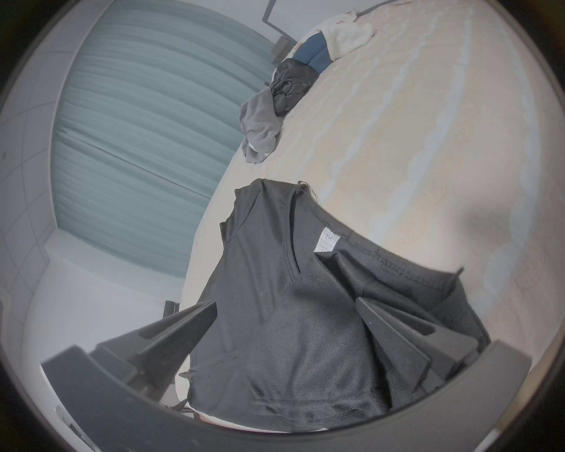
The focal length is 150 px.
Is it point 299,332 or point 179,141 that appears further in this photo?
point 179,141

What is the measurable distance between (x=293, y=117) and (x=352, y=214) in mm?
344

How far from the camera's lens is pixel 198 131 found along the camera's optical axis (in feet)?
4.060

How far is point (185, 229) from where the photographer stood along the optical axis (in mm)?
1764

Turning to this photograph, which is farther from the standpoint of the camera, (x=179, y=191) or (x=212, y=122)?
(x=179, y=191)

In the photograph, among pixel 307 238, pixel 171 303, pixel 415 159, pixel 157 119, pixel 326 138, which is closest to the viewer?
pixel 415 159

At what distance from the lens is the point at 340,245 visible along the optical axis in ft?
0.393

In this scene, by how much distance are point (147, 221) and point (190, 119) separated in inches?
52.74

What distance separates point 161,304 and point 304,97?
2725 millimetres

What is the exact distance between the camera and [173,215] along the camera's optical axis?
1.617 meters

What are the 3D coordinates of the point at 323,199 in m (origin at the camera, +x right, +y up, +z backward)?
(0.044, 0.029, -0.159)

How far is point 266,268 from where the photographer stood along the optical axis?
18.9 centimetres

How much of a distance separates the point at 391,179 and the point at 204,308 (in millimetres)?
156

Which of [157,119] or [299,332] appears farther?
[157,119]

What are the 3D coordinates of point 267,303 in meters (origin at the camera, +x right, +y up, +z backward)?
(-0.017, -0.088, -0.162)

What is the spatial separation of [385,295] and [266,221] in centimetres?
18.4

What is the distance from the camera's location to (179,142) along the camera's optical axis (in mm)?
1235

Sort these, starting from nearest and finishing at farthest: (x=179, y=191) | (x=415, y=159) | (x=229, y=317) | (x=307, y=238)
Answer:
1. (x=415, y=159)
2. (x=307, y=238)
3. (x=229, y=317)
4. (x=179, y=191)

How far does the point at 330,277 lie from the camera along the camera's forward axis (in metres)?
0.103

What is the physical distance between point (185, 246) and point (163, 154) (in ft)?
4.032

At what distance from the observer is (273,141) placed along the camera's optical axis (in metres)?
0.334

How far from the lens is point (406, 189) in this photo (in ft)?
0.291

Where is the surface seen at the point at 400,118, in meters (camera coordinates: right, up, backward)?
(0.112, 0.102, -0.103)
